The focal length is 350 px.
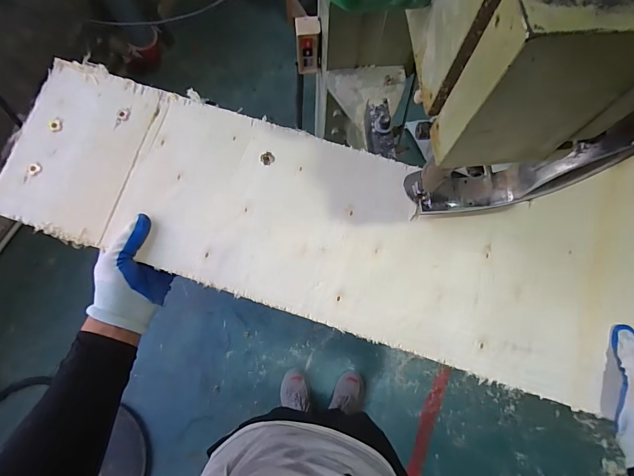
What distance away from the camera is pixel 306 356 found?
1.353 meters

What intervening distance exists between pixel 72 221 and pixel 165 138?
0.506 feet

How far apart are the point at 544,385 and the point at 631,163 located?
0.964 feet

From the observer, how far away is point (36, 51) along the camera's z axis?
4.359ft

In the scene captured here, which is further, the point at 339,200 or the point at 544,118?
the point at 339,200

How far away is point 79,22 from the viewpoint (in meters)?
1.439

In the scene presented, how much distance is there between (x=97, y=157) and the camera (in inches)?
17.56

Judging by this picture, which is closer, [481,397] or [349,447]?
[349,447]

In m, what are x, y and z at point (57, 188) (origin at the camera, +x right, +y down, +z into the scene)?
(-0.328, -0.062, 0.441)

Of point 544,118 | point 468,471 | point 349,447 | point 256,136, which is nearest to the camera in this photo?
point 544,118

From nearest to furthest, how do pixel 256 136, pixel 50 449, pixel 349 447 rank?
pixel 50 449 → pixel 256 136 → pixel 349 447

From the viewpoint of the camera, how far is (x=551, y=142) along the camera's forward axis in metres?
0.248

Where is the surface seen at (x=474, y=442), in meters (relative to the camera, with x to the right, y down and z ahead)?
(0.564, 0.733, 1.283)

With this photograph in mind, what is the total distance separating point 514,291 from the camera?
0.429m

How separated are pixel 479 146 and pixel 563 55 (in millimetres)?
77

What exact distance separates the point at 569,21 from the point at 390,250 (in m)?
0.297

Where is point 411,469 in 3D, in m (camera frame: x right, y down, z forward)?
(0.331, 0.816, 1.255)

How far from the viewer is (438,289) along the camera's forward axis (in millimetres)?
427

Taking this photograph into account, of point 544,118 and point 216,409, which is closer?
point 544,118

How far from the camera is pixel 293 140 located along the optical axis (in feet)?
1.504

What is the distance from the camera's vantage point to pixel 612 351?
0.411 m

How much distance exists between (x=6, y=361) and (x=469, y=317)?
68.84 inches

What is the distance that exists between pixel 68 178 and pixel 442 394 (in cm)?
134.9
